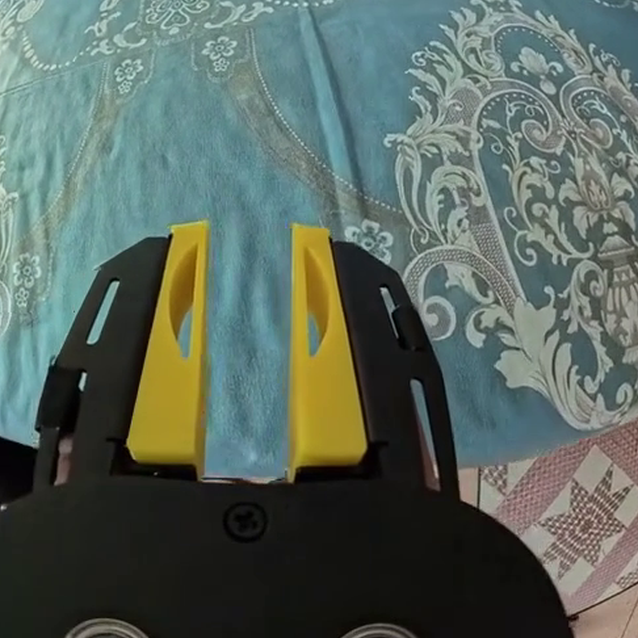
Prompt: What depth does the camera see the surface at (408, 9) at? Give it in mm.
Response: 360 millimetres

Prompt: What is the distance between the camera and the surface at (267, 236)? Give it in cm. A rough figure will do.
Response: 34 centimetres

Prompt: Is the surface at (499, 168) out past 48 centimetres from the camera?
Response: no

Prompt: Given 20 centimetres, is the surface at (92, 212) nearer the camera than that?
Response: no

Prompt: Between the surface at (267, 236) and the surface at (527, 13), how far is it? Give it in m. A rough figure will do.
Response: 0.47 metres

